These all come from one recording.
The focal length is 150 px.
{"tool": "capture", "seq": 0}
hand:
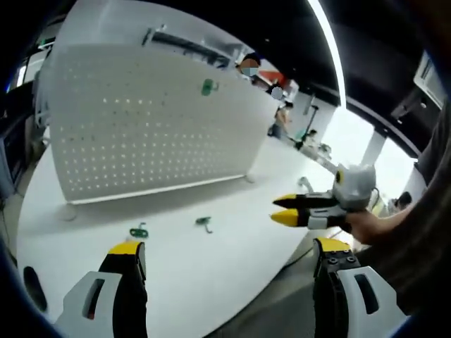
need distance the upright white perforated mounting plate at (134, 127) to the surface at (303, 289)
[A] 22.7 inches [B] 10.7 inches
[A] 22.7 inches
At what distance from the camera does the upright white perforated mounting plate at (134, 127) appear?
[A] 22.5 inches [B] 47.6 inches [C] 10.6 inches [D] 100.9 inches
[C] 10.6 inches
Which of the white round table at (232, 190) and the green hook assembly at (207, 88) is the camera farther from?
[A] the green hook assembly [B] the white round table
[B] the white round table
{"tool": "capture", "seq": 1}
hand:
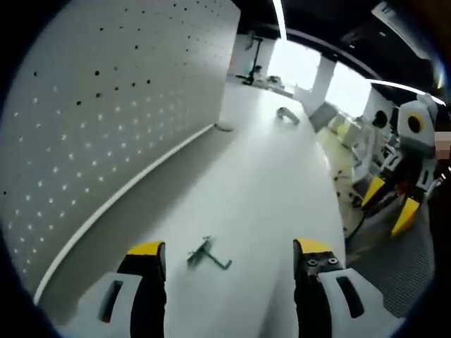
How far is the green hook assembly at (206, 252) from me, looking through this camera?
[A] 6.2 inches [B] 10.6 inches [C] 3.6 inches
[A] 6.2 inches
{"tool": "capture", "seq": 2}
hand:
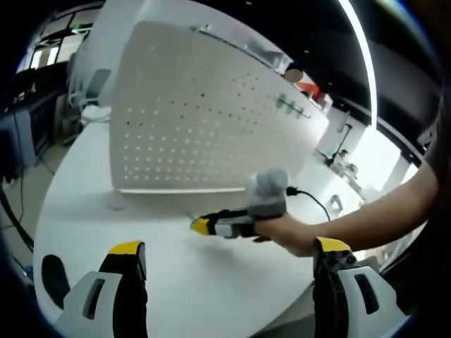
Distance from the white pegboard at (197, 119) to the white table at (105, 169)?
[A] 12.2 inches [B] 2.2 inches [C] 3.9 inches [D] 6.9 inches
[A] 12.2 inches
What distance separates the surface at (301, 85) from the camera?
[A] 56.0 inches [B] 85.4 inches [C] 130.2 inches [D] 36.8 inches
[C] 130.2 inches
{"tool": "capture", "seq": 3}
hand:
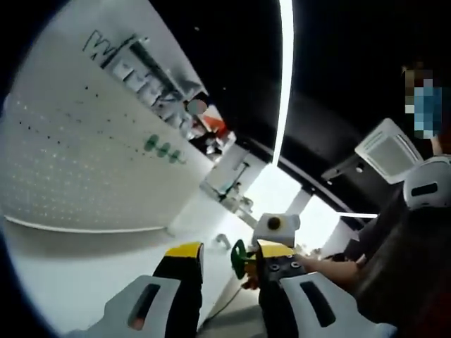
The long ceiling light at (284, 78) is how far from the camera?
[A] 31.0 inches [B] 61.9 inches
[B] 61.9 inches
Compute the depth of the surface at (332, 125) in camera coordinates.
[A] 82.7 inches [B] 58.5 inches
[A] 82.7 inches
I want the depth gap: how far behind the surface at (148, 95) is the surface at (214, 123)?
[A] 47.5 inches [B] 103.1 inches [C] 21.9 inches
[B] 103.1 inches
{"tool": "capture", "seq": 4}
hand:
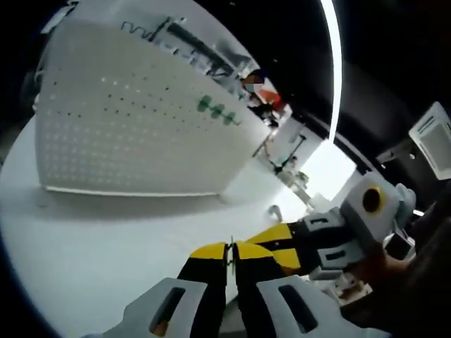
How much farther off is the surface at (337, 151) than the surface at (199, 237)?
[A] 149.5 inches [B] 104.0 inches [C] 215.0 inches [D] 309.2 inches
[A] 149.5 inches
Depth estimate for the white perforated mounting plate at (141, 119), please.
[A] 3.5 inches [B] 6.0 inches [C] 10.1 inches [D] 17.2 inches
[C] 10.1 inches
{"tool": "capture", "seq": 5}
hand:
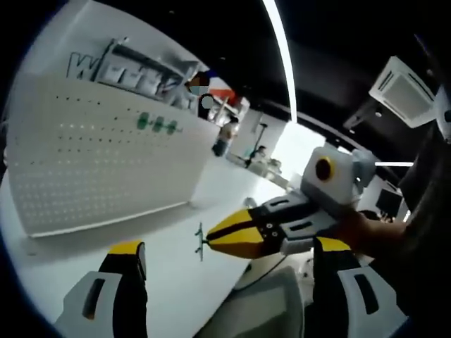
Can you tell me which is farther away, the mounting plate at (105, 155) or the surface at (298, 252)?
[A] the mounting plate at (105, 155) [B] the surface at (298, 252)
[A] the mounting plate at (105, 155)
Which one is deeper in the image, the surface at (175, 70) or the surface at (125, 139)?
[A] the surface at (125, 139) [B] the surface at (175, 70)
[B] the surface at (175, 70)
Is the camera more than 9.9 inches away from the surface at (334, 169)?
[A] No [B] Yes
[A] No
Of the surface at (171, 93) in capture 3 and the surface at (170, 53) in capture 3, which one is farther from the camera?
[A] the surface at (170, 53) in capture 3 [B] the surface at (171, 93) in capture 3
[B] the surface at (171, 93) in capture 3
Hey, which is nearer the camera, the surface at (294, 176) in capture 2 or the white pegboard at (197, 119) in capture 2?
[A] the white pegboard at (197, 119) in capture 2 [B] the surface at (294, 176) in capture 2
[A] the white pegboard at (197, 119) in capture 2
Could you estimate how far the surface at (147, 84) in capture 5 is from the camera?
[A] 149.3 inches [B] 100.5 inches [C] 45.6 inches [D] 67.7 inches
[D] 67.7 inches
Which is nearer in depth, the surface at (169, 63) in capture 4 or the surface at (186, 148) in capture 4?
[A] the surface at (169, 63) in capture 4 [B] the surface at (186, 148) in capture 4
[A] the surface at (169, 63) in capture 4
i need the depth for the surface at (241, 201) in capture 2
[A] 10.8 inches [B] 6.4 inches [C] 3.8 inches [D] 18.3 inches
[D] 18.3 inches
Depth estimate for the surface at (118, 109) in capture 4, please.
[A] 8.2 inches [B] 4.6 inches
[A] 8.2 inches
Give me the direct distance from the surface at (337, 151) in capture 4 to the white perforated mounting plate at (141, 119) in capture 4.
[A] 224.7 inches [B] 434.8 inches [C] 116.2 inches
[A] 224.7 inches
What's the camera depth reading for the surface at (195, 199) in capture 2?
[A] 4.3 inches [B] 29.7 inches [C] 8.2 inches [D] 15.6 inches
[D] 15.6 inches
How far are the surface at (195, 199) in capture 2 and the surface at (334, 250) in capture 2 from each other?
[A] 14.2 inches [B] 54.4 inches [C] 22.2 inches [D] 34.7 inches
[A] 14.2 inches
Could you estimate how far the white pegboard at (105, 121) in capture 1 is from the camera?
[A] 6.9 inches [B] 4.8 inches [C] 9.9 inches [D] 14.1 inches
[B] 4.8 inches
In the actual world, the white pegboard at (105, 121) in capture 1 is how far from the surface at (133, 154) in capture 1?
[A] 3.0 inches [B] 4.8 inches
[A] 3.0 inches
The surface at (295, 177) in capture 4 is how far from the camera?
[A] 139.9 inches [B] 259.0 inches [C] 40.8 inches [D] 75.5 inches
[A] 139.9 inches
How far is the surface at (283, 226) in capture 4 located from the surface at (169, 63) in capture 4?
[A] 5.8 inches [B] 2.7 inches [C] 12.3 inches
[C] 12.3 inches
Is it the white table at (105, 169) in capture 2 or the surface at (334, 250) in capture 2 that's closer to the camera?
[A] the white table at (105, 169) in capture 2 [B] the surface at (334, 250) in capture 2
[B] the surface at (334, 250) in capture 2
